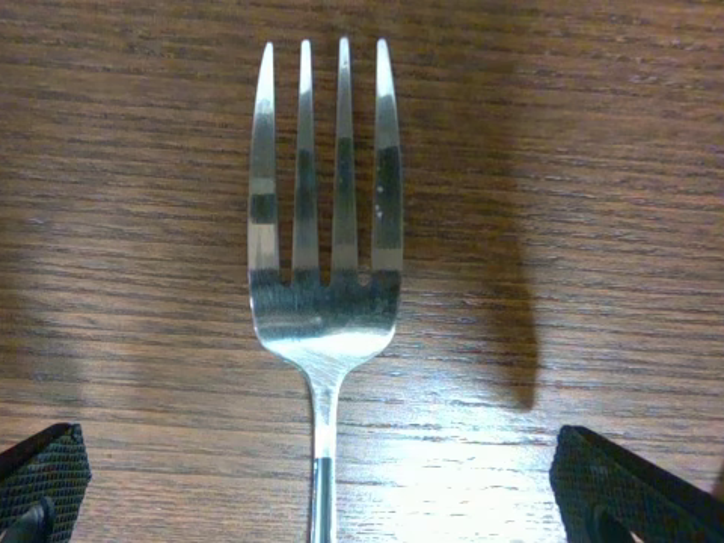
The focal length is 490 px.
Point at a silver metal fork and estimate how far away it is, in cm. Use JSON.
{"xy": [322, 287], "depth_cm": 9.5}
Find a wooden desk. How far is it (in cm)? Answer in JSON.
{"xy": [15, 227], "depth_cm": 9.5}
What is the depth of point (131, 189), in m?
0.092
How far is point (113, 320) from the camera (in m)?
0.100
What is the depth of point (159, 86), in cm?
8.7
